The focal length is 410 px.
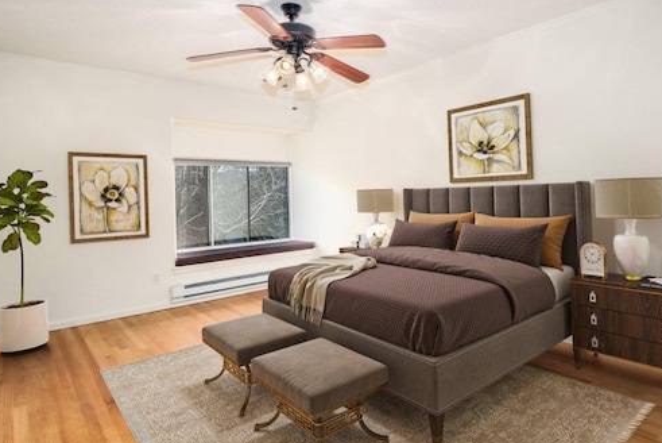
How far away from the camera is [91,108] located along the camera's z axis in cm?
454

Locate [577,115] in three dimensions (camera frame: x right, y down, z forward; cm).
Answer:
(206, -89, 317)

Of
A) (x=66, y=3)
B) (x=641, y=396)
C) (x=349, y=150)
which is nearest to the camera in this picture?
(x=641, y=396)

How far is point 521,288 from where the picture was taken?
8.53 feet

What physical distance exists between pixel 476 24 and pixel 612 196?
1.83 meters

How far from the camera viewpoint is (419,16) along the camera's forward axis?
3.17 m

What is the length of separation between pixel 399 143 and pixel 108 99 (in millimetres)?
3269

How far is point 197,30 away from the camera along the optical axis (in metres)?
3.46

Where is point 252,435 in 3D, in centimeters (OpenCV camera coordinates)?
(-41, 116, 235)

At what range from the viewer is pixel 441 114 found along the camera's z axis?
14.0 feet

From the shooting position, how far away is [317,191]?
6.22 m

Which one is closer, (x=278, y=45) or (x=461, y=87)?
(x=278, y=45)

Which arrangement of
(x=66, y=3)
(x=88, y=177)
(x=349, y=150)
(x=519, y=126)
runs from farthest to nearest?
(x=349, y=150)
(x=88, y=177)
(x=519, y=126)
(x=66, y=3)

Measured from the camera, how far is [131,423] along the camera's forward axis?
257 centimetres

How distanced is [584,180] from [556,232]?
1.72 ft

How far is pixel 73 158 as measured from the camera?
4454mm

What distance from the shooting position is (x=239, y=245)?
6.20m

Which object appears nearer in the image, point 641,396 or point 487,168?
point 641,396

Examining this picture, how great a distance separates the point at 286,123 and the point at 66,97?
259 cm

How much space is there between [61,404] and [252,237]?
12.2ft

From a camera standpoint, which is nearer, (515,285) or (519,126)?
(515,285)

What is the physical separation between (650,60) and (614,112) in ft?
1.39

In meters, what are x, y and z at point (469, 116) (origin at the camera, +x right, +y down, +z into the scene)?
(1.42, -1.06, 3.96)
